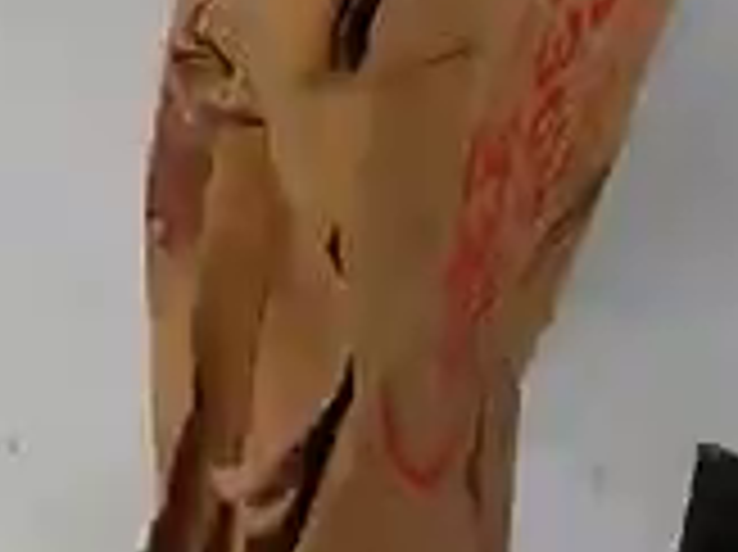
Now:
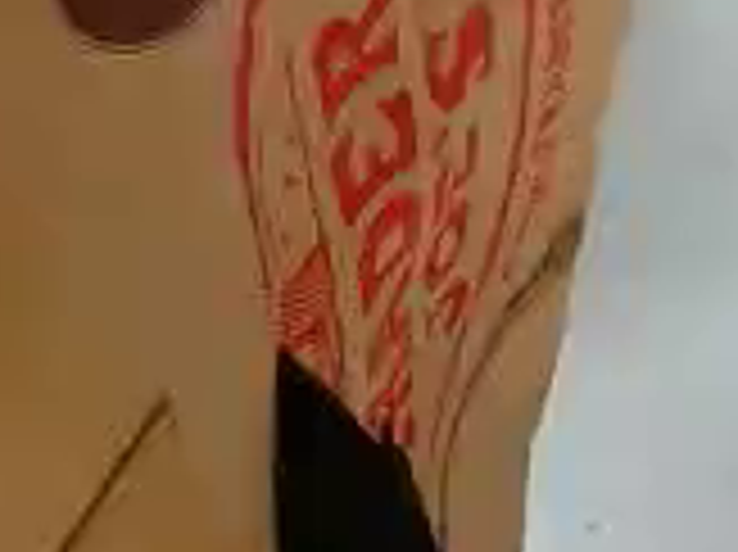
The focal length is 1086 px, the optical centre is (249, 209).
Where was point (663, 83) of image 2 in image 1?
[672, 57]
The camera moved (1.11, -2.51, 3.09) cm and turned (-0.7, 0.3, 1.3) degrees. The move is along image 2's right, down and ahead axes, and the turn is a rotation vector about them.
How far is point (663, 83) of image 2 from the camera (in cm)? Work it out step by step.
In image 1: (672, 57)
Lens distortion: small
Without the rotation = (672, 57) rotated by (0.7, -0.3, -1.3) degrees = (663, 34)
Shift in y = 34 - 83 = -49 px
Pixels from centre = 34 - 209 = -175 px
Depth = (focal length · move down - pixels from centre · move ahead) / shift = (1086 · (-2.51) - (-175) · 3.09) / (-49) = (-2725.86 - (-540.75)) / (-49) = -2185.11 / (-49) = 44.6 cm
